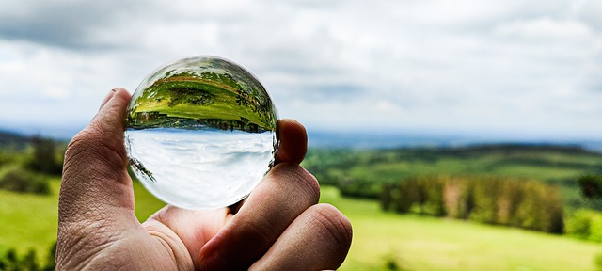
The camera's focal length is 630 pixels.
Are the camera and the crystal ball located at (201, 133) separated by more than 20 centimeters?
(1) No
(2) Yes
2
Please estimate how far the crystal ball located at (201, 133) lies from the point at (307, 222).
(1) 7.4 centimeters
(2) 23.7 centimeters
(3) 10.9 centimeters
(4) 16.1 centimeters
1
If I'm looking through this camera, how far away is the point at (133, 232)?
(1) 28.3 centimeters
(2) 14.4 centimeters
1
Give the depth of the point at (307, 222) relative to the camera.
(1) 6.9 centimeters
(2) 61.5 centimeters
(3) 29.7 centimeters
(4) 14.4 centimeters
3
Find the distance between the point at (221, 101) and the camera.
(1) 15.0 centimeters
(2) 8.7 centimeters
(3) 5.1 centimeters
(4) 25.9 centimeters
4
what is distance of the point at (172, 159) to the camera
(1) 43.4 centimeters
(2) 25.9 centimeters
2
